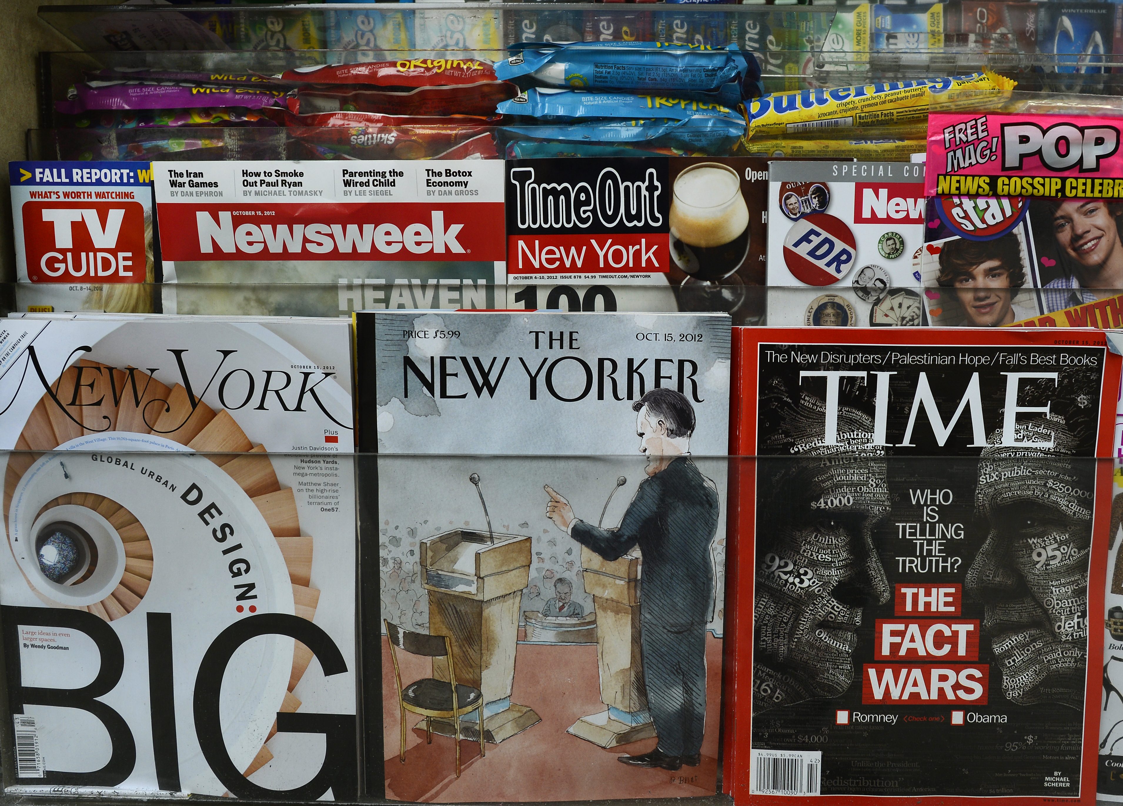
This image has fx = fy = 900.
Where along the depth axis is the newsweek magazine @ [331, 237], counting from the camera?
0.531 m
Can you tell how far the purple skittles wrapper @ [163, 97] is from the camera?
0.543 m
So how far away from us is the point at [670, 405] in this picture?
0.508 m
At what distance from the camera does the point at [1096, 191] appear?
0.522 m
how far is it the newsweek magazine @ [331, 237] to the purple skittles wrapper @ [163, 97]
0.136 m
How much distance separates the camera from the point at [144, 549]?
0.514 m
